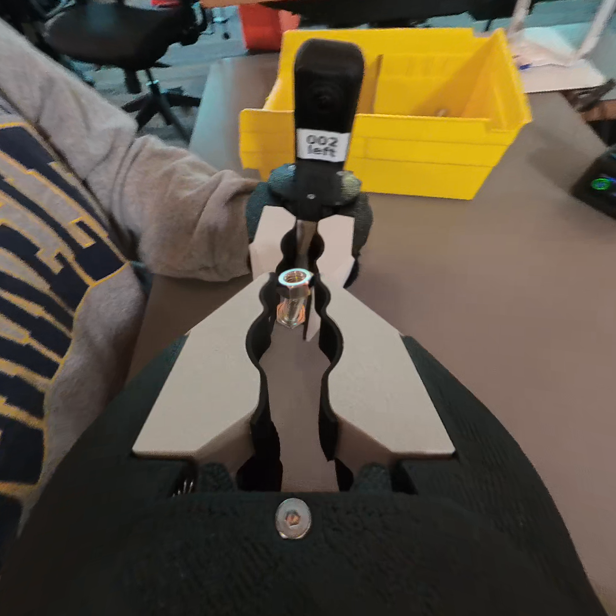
nearer the camera, the spot at pixel 240,195 or the bolt at pixel 289,313: bolt at pixel 289,313
the nut at pixel 294,282 range from camera (m): 0.149
farther object (the spot at pixel 27,339 | the spot at pixel 102,438): spot at pixel 27,339
